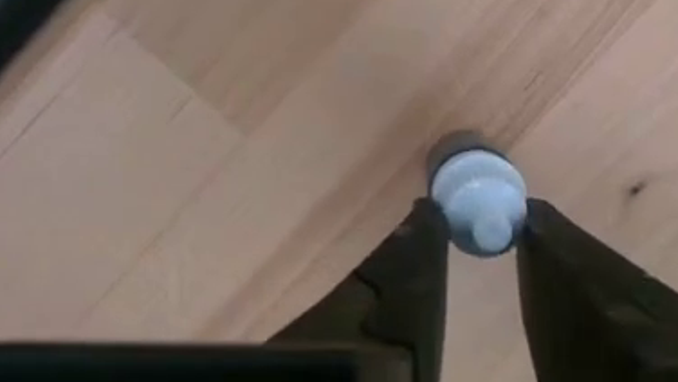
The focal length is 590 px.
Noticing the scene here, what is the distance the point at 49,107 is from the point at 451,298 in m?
0.099

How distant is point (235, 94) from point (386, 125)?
3.4 centimetres

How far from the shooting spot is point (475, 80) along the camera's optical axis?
126 mm

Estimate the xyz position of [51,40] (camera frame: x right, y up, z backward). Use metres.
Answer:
(-0.061, 0.033, -0.133)

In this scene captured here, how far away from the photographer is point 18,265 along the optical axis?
14.6 centimetres

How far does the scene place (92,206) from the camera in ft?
0.462

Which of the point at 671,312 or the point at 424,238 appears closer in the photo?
the point at 671,312

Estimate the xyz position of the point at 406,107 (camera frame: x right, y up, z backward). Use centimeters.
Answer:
(1.5, 1.9, -12.9)

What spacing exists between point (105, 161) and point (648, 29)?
0.407ft

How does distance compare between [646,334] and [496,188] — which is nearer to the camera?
[646,334]

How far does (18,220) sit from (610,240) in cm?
13.5

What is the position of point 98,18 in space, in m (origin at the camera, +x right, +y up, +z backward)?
(-0.051, 0.037, -0.131)

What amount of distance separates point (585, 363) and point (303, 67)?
84mm

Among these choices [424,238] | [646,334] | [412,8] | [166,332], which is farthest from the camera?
[166,332]

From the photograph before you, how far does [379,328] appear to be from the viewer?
64 millimetres

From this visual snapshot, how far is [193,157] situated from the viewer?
0.136 metres

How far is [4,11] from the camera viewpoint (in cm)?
13.1

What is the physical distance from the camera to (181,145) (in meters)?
0.136

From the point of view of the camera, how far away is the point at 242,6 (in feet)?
0.418

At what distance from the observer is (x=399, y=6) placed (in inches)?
4.88

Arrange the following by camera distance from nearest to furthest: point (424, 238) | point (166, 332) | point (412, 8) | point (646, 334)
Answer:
point (646, 334), point (424, 238), point (412, 8), point (166, 332)

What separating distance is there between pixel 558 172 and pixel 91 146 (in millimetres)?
104
